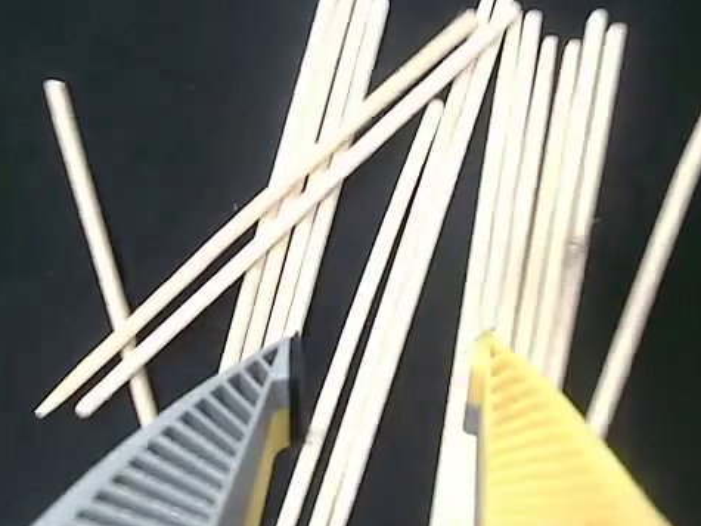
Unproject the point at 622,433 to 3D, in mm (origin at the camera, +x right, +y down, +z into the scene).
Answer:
(84, 53, 213)

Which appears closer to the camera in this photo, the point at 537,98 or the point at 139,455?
the point at 139,455

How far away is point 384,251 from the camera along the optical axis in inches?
8.68

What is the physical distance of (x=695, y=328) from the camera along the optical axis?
0.21 metres

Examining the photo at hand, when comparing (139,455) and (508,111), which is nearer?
(139,455)

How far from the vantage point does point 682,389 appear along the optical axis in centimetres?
21.1

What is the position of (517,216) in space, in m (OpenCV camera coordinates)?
(0.054, -0.015, 0.217)

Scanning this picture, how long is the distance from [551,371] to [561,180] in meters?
0.06

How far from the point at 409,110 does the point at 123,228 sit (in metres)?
0.11

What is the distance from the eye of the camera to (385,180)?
224 millimetres

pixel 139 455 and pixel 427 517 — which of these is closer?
pixel 139 455

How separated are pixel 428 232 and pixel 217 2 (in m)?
0.11

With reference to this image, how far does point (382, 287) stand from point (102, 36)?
132 mm

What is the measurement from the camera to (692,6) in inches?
8.49

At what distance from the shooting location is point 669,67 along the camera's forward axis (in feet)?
0.71

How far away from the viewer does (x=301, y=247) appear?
22.4 centimetres

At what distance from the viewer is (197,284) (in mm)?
230

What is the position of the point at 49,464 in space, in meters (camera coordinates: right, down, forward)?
(-0.104, 0.070, 0.232)

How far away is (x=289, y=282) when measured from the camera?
22.4 cm

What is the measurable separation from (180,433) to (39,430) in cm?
15.7

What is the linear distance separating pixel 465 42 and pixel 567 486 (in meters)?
0.17
